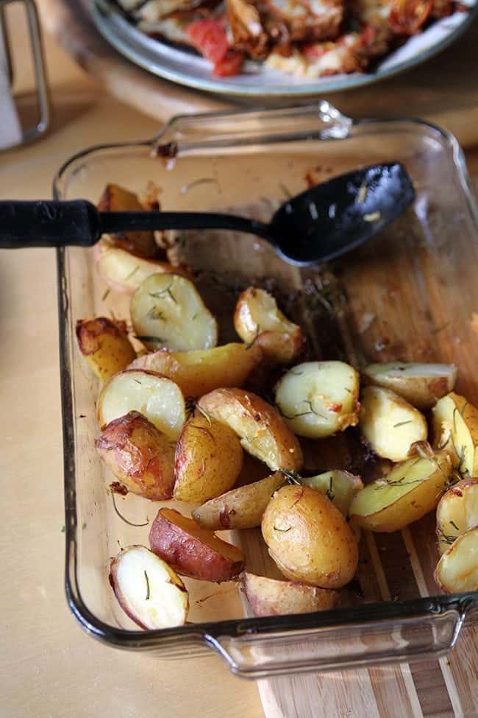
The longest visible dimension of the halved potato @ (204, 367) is 7.2cm.
